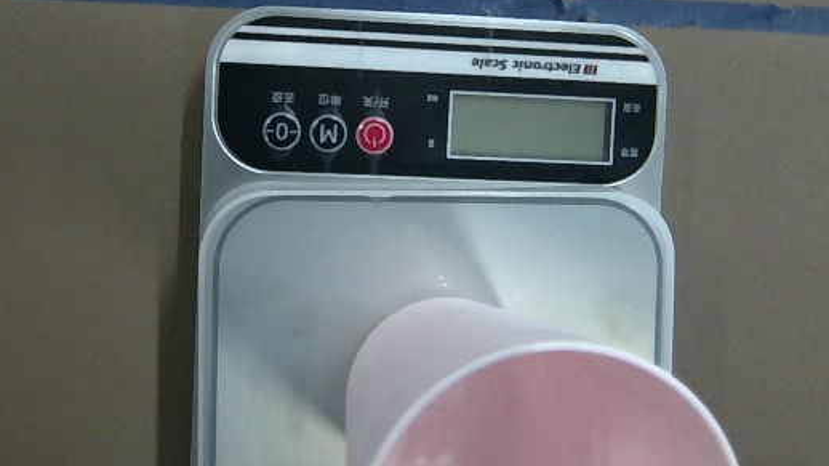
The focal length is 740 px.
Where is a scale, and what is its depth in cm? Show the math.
Pixel: (399, 159)
Opposite edges: (200, 261), (672, 278)
Apparent size = sqrt((672 - 200)**2 + (278 - 261)**2) = 472 px
Physical size ~ 14.3 cm
Distance = focal length * physical size / apparent size = 740 * 14.3 / 472 = 22.4 cm
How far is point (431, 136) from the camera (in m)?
0.23
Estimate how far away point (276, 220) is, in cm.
21.9
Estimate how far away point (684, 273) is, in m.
0.26
